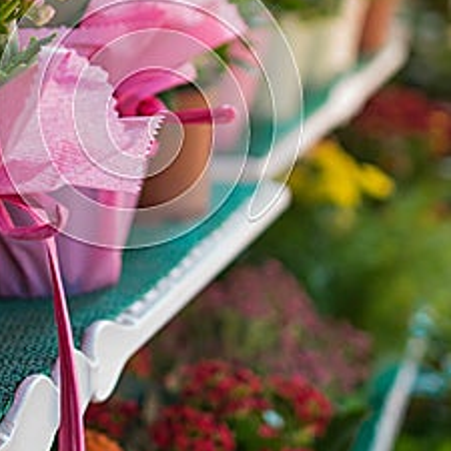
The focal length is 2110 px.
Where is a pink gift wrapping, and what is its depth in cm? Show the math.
Position in the image: (71, 165)
Edges: (29, 295), (97, 67)
Apparent size = √((97 − 29)² + (295 − 67)²) = 238 px
Real size ≈ 13.5 cm
Distance = focal length × real size / apparent size = 2110 × 13.5 / 238 = 119.7 cm
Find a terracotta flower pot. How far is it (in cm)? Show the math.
Position in the image: (179, 167)
Edges: (167, 219), (197, 91)
Apparent size = √((197 − 167)² + (219 − 91)²) = 131 px
Real size ≈ 8.8 cm
Distance = focal length × real size / apparent size = 2110 × 8.8 / 131 = 141.7 cm
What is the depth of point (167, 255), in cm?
151.5
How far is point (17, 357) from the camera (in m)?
1.281
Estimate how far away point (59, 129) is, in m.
1.172
